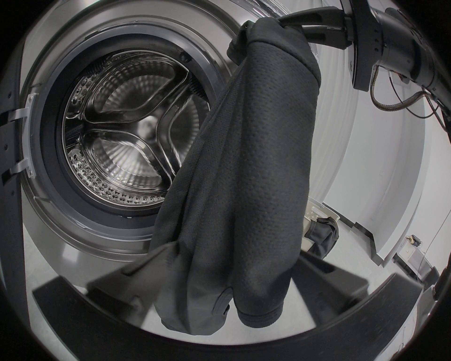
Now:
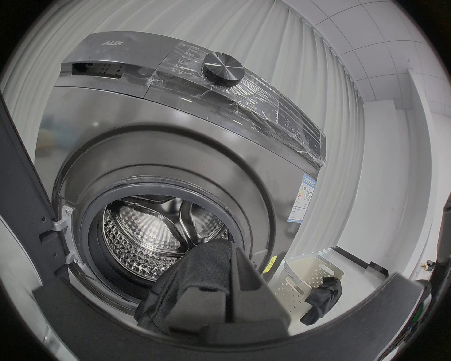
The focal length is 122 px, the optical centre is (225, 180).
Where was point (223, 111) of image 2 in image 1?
out of view
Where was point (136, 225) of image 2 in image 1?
[111, 160]
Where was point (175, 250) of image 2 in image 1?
[155, 188]
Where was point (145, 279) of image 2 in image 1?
[113, 206]
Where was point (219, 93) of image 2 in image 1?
out of view
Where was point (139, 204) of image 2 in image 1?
[113, 133]
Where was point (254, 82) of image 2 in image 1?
out of view
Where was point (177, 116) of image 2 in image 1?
out of view
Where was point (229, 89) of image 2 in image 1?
out of view
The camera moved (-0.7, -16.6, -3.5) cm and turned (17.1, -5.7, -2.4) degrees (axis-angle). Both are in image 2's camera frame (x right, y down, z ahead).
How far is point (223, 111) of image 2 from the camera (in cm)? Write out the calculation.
Match in image 1: out of view, so can't triangulate
Depth by eye ≈ 15.9 cm
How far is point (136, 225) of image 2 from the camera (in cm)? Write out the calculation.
Match in image 1: (111, 160)
Lens distortion: too large to triangulate
Depth by eye ≈ 41.1 cm
